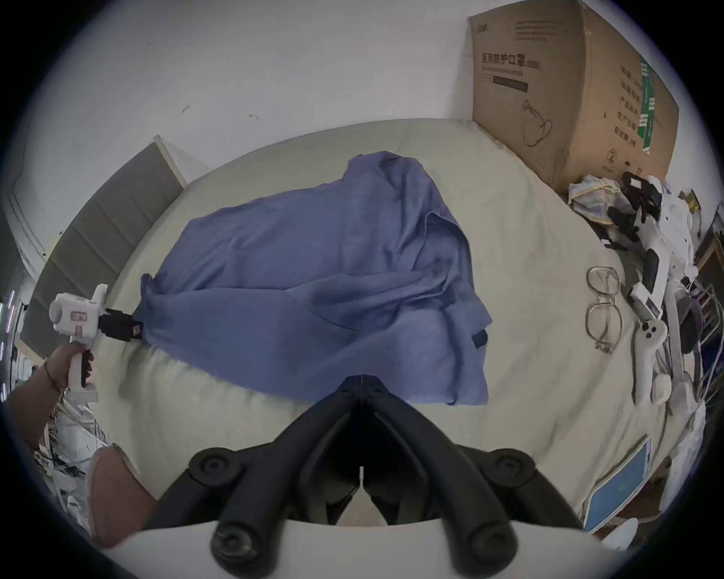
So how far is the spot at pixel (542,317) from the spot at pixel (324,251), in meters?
About 0.28 m.
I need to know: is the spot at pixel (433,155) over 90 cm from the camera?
Nope
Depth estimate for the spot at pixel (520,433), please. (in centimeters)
Its depth is about 13 cm.
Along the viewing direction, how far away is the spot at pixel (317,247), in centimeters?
29 cm.
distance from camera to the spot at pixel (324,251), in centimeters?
It's 28 cm away.
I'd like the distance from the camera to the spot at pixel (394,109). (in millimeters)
The spot at pixel (394,109) sits about 652 mm away.
